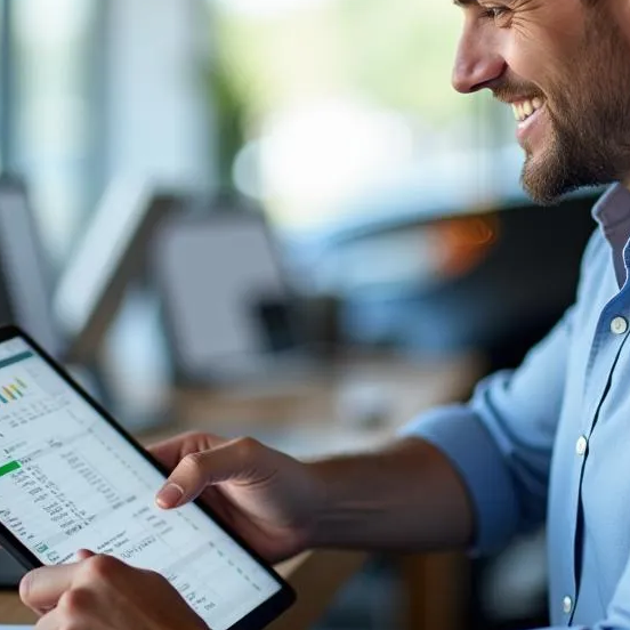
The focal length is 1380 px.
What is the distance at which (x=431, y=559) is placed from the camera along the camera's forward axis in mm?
2969

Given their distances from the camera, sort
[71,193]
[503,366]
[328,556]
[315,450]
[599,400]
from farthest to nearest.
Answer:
1. [71,193]
2. [503,366]
3. [315,450]
4. [328,556]
5. [599,400]

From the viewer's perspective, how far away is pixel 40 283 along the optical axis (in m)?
2.30

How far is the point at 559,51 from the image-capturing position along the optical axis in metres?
1.17

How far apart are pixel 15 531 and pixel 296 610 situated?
0.37 m

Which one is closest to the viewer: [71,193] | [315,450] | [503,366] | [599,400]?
[599,400]

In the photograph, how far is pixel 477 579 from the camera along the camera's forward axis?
3.19 m

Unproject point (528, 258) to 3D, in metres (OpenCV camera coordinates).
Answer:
(0.52, -0.14, 3.34)

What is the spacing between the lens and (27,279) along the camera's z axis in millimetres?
2259

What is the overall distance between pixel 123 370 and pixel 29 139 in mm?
2130

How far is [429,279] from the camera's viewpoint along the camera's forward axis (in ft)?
11.3

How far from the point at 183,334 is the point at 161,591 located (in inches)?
85.7

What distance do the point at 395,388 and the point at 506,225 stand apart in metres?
0.70

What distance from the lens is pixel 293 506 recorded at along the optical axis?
1.36 meters

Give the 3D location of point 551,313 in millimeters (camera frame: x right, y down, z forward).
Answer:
(561, -3, 3255)

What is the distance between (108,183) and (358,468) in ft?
15.5

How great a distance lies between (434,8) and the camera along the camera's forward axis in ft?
20.9

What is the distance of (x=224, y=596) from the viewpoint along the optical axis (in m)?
1.21

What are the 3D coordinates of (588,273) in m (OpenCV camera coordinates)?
(0.29, -0.04, 1.46)

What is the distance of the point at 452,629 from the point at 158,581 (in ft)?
7.03

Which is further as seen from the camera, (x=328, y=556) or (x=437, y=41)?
(x=437, y=41)

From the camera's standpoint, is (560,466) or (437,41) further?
(437,41)

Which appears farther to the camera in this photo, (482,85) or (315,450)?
(315,450)
